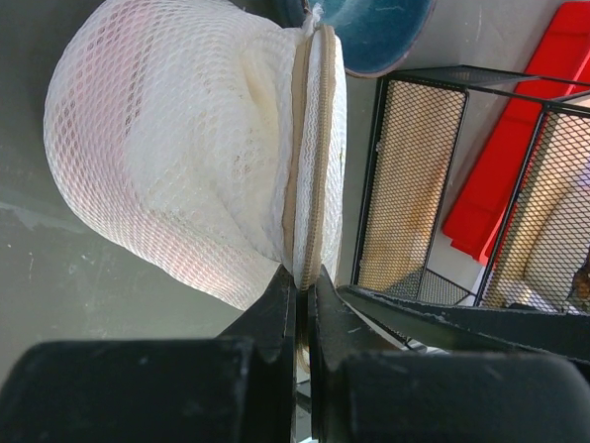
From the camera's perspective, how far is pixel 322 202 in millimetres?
112

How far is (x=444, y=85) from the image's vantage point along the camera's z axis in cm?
33.6

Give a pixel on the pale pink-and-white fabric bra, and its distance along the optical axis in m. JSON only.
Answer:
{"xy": [228, 154], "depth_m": 0.148}

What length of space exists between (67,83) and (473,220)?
56.0 centimetres

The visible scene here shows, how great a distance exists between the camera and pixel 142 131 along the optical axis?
0.164 meters

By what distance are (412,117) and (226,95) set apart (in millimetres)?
266

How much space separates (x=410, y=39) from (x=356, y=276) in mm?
284

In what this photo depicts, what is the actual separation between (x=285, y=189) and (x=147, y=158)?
7.7 cm

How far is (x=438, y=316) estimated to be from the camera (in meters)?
0.159

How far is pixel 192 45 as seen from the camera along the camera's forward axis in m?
0.159

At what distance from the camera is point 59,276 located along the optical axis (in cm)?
25.5

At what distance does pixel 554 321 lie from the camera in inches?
5.62

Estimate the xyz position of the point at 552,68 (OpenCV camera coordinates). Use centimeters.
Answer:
(38.8, -22.9, 57.1)

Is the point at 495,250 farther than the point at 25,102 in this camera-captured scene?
Yes

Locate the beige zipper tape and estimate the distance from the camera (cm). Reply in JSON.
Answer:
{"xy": [322, 174], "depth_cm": 11.2}

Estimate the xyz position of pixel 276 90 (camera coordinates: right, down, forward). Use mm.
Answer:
(-6, -45, 133)

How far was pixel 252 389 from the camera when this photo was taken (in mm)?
40

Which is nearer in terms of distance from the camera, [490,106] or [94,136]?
[94,136]

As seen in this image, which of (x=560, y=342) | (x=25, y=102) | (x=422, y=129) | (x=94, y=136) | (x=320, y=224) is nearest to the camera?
(x=320, y=224)
